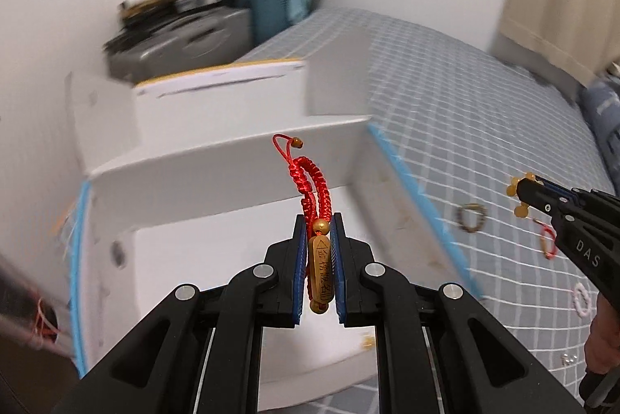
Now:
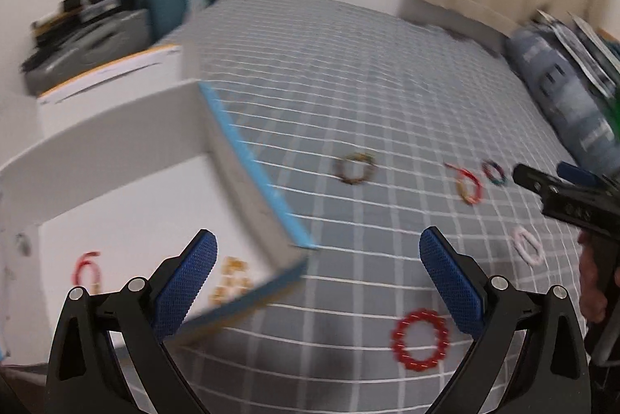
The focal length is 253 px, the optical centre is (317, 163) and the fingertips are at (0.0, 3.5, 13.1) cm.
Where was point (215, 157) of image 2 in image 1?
[355, 191]
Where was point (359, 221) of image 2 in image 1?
[474, 267]
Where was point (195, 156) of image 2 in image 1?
[335, 187]
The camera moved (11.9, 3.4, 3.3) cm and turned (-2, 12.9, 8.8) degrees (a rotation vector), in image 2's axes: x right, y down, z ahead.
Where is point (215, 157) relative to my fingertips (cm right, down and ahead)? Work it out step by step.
Match in image 1: (355, 191)
Lens distortion: too large to triangulate
Depth ≈ 33.4 cm
Right of the camera ≈ -14.3 cm
Down from the camera ≈ -0.9 cm
Offset = (right, down, depth) - fingertips = (-14.3, -0.9, 33.4) - (0.0, 3.5, 13.1) = (-14.3, -4.4, 20.3) cm
Would closing now pinch that exact spot? no
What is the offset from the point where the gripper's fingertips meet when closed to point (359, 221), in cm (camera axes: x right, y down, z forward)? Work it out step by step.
Match in image 1: (474, 267)
Lens distortion: too large to triangulate
Depth ≈ 30.3 cm
Right of the camera ≈ 5.2 cm
Down from the camera ≈ 7.1 cm
Offset = (right, down, depth) - fingertips = (5.2, 7.1, 30.3) - (0.0, 3.5, 13.1) = (5.2, 3.6, 17.2) cm
Would closing now pinch that exact spot? no
